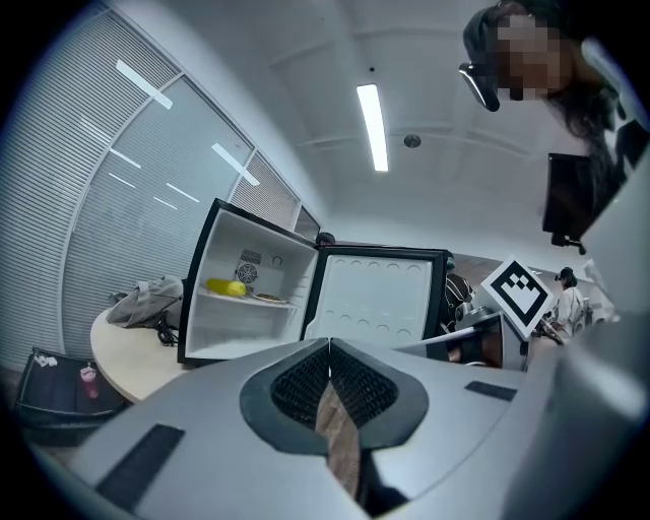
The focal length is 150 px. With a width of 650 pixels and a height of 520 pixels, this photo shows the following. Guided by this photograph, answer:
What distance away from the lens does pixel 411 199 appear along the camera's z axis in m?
2.63

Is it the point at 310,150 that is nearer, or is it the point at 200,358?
the point at 200,358

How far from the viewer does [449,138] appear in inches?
62.80

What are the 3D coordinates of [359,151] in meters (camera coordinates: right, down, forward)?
(0.575, -1.928, 2.360)

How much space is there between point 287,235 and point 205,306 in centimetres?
40.5

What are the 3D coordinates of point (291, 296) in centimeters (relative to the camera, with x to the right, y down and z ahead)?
(-14.4, 14.9, 62.3)

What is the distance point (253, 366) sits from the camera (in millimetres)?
67

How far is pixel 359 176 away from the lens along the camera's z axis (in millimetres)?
2914

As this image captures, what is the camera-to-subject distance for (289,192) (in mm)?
2112

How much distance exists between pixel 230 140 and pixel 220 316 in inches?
63.79

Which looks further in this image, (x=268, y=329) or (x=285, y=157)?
(x=285, y=157)

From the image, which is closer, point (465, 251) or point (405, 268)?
point (405, 268)

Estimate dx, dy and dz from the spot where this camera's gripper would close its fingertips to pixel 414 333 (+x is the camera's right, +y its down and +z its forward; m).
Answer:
(0.220, 0.136, 0.233)

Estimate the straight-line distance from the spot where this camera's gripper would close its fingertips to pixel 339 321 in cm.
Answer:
38.1

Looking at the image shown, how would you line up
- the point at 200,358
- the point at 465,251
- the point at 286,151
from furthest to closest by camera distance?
the point at 465,251, the point at 286,151, the point at 200,358

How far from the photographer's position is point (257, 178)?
1.55 metres

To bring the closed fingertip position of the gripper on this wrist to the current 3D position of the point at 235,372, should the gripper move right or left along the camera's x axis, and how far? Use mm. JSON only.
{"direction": "left", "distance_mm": 53}

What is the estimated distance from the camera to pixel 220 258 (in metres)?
0.52

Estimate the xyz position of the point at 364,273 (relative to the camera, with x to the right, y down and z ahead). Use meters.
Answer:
(0.116, 0.041, 0.466)

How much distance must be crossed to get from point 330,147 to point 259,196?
1659mm

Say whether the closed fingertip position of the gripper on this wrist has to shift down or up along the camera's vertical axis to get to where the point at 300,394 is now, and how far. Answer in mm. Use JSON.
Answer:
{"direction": "down", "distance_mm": 23}

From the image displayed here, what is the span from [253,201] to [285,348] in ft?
5.94

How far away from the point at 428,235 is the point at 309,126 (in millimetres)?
2764

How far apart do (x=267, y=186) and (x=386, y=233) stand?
6.931ft

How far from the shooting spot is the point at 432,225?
7.901 feet

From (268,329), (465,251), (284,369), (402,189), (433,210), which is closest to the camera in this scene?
(284,369)

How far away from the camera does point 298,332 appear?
0.54 meters
